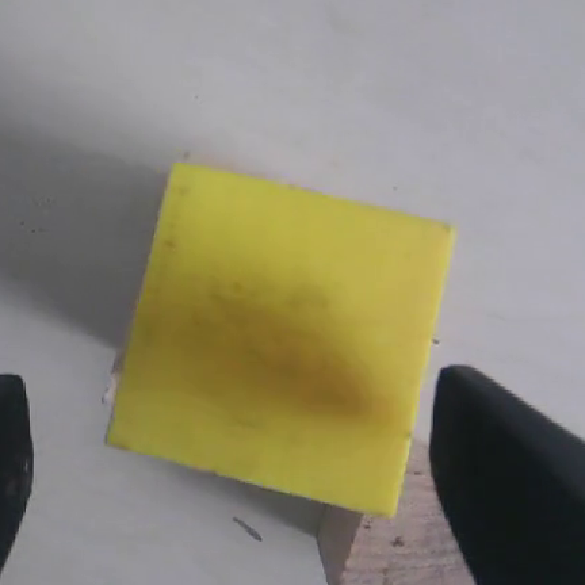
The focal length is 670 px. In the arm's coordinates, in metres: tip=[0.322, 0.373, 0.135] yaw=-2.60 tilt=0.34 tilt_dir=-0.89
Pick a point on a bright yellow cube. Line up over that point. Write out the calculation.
Bright yellow cube: pixel (276, 351)
Spot straight below the gripper: (232, 398)
Error right in the picture ≈ 0.008 m
Error up in the picture ≈ 0.009 m
Picture right, in the arm's axes = (cos(yaw), sin(yaw)) = (cos(-2.60), sin(-2.60)) = (-0.857, -0.516)
Picture up, in the arm's axes = (-sin(yaw), cos(yaw)) = (0.516, -0.857)
Move = error right × picture right + error up × picture up = 0.008 × (-0.857, -0.516) + 0.009 × (0.516, -0.857) = (-0.002, -0.012) m
New position = tip + move = (0.322, 0.373) + (-0.002, -0.012) = (0.320, 0.361) m
Distance to move = √((-0.002)² + (-0.012)²) = 0.012 m
Lined up already (within 0.02 m)? 0.012 < 0.02, so yes
